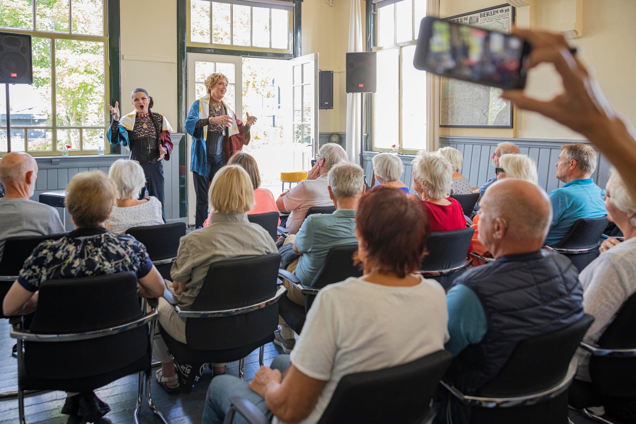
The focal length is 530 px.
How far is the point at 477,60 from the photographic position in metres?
0.76

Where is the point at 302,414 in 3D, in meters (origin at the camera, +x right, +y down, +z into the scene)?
(-0.04, 0.51, 1.32)

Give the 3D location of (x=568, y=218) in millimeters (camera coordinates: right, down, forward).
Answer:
(1558, 38, 3270)

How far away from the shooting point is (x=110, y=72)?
268 inches

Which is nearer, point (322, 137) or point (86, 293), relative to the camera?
point (86, 293)

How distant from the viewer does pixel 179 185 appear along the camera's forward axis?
735 centimetres

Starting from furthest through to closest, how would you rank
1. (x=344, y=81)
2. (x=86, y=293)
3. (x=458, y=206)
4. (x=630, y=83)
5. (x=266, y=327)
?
(x=344, y=81) > (x=630, y=83) > (x=458, y=206) > (x=266, y=327) > (x=86, y=293)

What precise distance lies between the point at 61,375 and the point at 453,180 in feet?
11.5

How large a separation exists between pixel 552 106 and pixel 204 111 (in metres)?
5.35

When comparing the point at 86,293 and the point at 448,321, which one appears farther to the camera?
the point at 86,293

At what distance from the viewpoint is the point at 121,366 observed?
2.09m

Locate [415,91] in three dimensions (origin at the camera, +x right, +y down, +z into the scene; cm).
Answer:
(137, -168, 734)

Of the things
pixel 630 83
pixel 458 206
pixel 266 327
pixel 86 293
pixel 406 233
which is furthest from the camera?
pixel 630 83

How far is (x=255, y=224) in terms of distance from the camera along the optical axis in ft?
8.09

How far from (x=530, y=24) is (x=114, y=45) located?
4.99 meters

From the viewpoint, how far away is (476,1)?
20.4ft

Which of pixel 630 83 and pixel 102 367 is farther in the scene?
pixel 630 83

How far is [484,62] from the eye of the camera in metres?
0.76

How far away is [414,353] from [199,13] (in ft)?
23.3

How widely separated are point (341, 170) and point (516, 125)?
12.5 ft

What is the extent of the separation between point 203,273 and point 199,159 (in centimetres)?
366

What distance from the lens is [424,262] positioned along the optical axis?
2797 millimetres

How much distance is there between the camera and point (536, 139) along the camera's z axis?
559 centimetres
